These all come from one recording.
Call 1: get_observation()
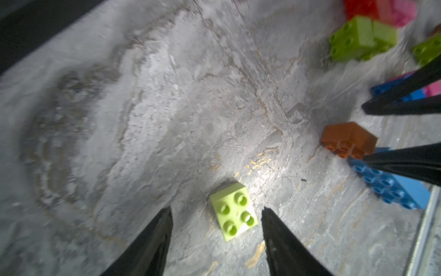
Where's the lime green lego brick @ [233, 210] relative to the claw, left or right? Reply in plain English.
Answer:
To line up with the lime green lego brick @ [233, 210], the gripper must shift right.
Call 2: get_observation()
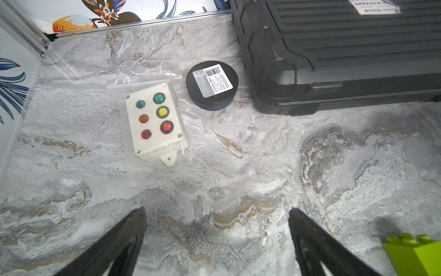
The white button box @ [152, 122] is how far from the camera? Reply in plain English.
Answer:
In camera coordinates, the white button box @ [152, 122] has a depth of 0.189 m.
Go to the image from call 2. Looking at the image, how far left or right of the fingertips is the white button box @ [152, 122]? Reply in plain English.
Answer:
Measured sideways from the fingers, the position of the white button box @ [152, 122] is 0.079 m left.
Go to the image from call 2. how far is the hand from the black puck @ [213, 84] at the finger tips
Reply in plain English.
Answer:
The Euclidean distance from the gripper fingertips to the black puck @ [213, 84] is 0.184 m.
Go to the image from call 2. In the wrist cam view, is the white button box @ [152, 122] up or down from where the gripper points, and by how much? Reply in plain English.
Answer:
The TCP, moving up or down in the tool frame to center on the white button box @ [152, 122], needs to go 0.011 m up.
